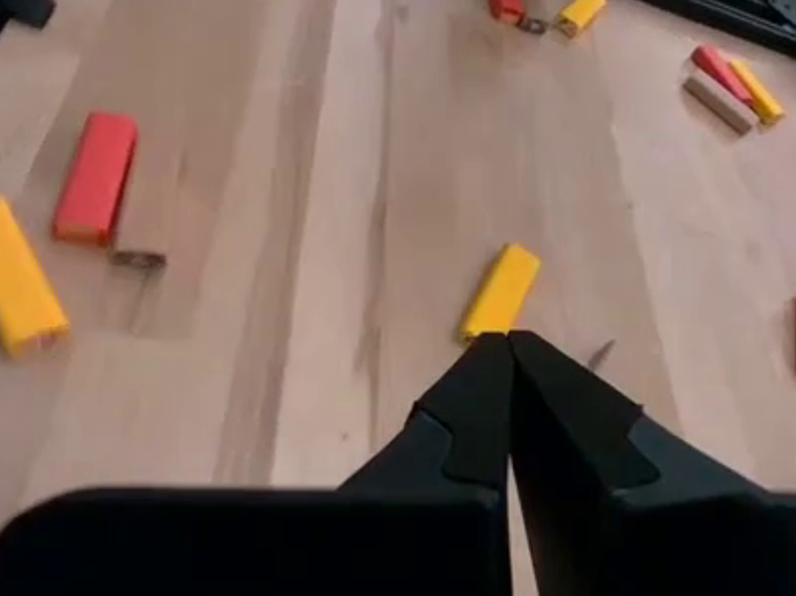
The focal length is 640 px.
How far must the jaws travel forward to reach the level of the red block near (103, 153), in cm? 22.3
Sideways move to line up with the red block near (103, 153), please. Use cm. Count left as positive. +18.7
Need the left-right offset of the yellow block near (20, 301) wrt the fingertips. Use cm. Positive means left. +19.2
In the direction the gripper is pointing, how far off is the yellow block near (20, 301), in cm? 14.7
